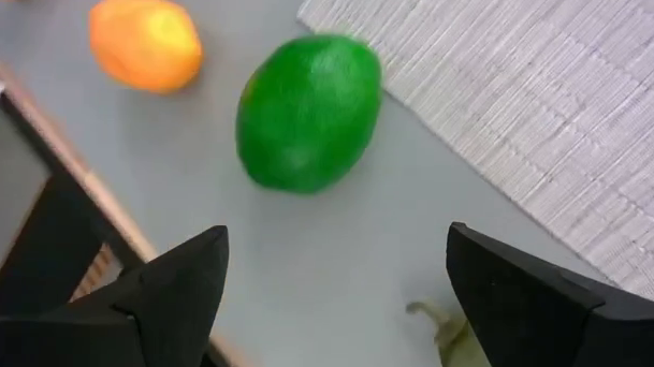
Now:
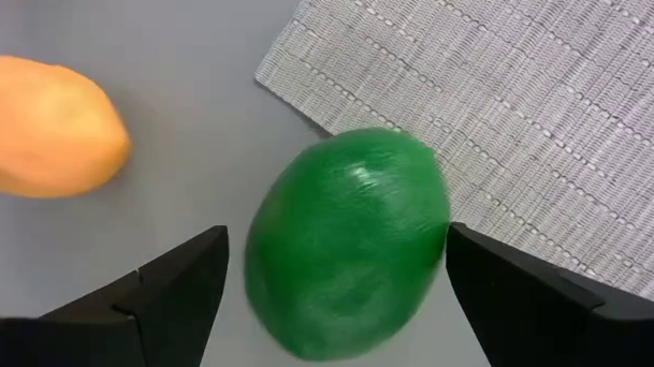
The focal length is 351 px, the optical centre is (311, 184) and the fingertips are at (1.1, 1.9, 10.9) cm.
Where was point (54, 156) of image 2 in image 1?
[155, 54]
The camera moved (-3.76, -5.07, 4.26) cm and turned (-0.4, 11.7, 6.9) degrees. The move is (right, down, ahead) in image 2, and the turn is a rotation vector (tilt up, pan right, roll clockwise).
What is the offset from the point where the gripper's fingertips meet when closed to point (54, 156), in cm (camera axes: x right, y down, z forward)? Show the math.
Match in image 1: (155, 54)
Lens distortion: small
Corrected for the turn = (155, 54) rotated by (0.4, -11.7, -6.9) degrees = (41, 61)
Disparity in y = 61 − 156 = -95 px
Pixels from centre = 61 − 184 = -123 px
Depth = (focal length × move down − pixels from centre × move ahead) ÷ disparity = (351 × (-5.07) − (-123) × 4.26) ÷ (-95) = (-1779.57 − (-523.98)) ÷ (-95) = -1255.59 ÷ (-95) = 13.2 cm
Right of the camera ≈ -9.8 cm
Down from the camera ≈ -1.1 cm
Offset = (right, down, depth) − fingertips = (-9.8, -1.1, 13.2) − (1.1, 1.9, 10.9) = (-10.9, -3.0, 2.3) cm
If I closed now, would that point be between the fingertips? no
